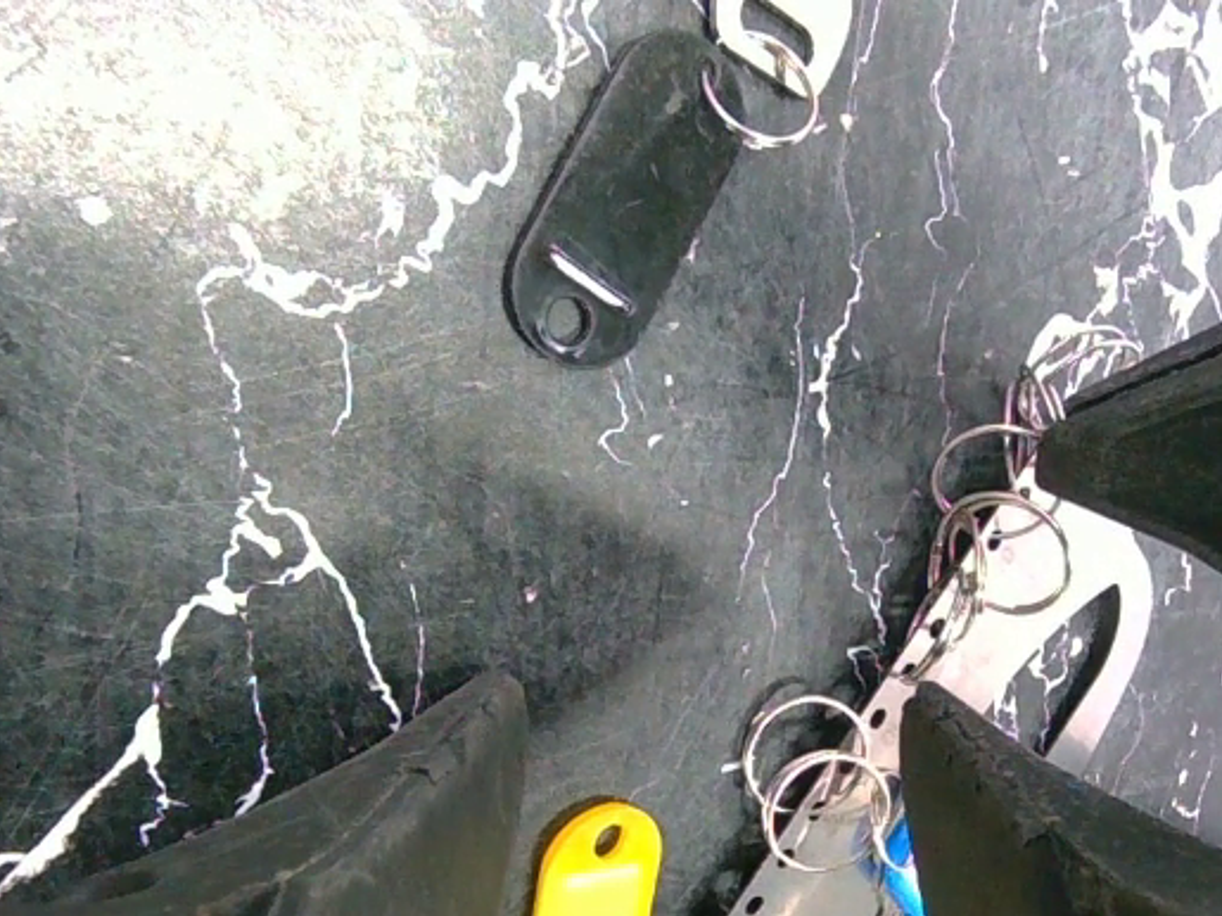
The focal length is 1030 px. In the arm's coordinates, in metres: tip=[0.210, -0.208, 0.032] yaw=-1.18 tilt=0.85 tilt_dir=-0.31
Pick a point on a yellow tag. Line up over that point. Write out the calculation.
Yellow tag: at (599, 864)
Spot straight below the gripper: (641, 666)
Error right in the picture ≈ -0.011 m
Error up in the picture ≈ -0.031 m
Picture right, in the arm's axes = (cos(yaw), sin(yaw)) = (cos(-1.18), sin(-1.18)) = (0.381, -0.925)
Picture up, in the arm's axes = (-sin(yaw), cos(yaw)) = (0.925, 0.381)
Move = error right × picture right + error up × picture up = -0.011 × (0.381, -0.925) + (-0.031) × (0.925, 0.381) = (-0.033, -0.002) m
Target = tip + move = (0.210, -0.208) + (-0.033, -0.002) = (0.177, -0.210) m
Distance to move = √((-0.033)² + (-0.002)²) = 0.033 m
Already lined up (within 0.02 m)? 0.033 ≥ 0.02, so no
